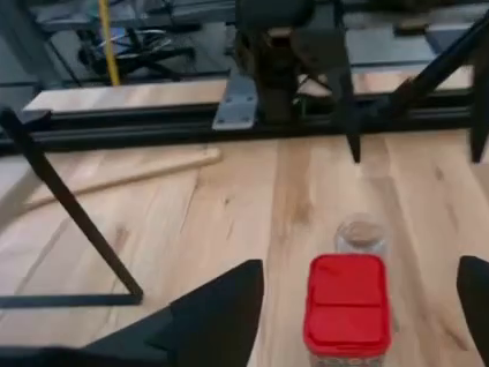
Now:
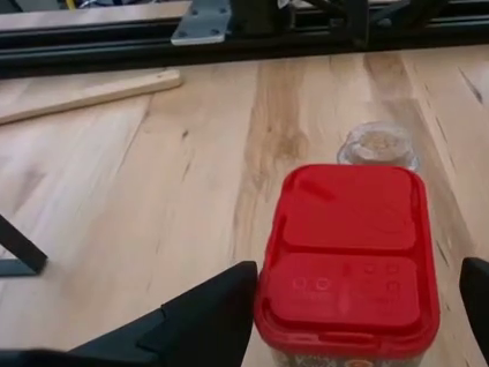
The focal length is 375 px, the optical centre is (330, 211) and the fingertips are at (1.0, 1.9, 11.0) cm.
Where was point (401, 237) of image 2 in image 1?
[373, 297]
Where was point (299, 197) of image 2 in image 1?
[320, 275]
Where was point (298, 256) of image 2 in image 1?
[322, 308]
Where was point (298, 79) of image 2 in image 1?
[307, 156]
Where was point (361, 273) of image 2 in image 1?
[353, 316]
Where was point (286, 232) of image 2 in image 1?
[315, 295]
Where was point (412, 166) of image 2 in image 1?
[381, 244]
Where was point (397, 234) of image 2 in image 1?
[371, 296]
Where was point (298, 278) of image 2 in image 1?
[324, 320]
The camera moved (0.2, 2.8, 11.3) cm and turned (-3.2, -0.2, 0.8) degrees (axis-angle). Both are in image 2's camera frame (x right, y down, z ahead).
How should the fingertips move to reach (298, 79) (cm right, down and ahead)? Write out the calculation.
Match in image 1: (307, 156)
Lens distortion: small
With the camera's turn undone = (307, 156) rotated by (3.2, 0.2, -0.8) degrees = (307, 135)
Parallax in y = 135 − 79 = 56 px
Pixels from centre = 135 − 211 = -76 px
Depth = (focal length × move down − pixels from centre × move ahead) / parallax = (375 × 2.8 − (-76) × 11.3) / 56 = (1050 − (-858.8)) / 56 = 1908.8 / 56 = 34.1 cm
Right of the camera = (x − centre x) × depth / focal length = (298 − 330) × 34.1 / 375 = -2.9 cm
Down from the camera = (y − centre y) × depth / focal length = (79 − 211) × 34.1 / 375 = -12.0 cm
From the fingertips = (right, down, depth) − fingertips = (-2.9, -12.0, 34.1) − (1.0, 1.9, 11.0) = (-3.9, -13.9, 23.1) cm
Between the fingers? no
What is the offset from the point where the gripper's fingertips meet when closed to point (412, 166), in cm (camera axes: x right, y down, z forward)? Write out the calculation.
Match in image 1: (381, 244)
Lens distortion: small
With the camera's turn undone = (381, 244) rotated by (3.2, 0.2, -0.8) degrees = (382, 222)
Parallax in y = 222 − 166 = 56 px
Pixels from centre = 222 − 211 = 11 px
Depth = (focal length × move down − pixels from centre × move ahead) / parallax = (375 × 2.8 − 11 × 11.3) / 56 = (1050 − 124.3) / 56 = 925.7 / 56 = 16.5 cm
Right of the camera = (x − centre x) × depth / focal length = (412 − 330) × 16.5 / 375 = 3.6 cm
Down from the camera = (y − centre y) × depth / focal length = (166 − 211) × 16.5 / 375 = -2.0 cm
From the fingertips = (right, down, depth) − fingertips = (3.6, -2.0, 16.5) − (1.0, 1.9, 11.0) = (2.6, -3.9, 5.5) cm
Between the fingers? no
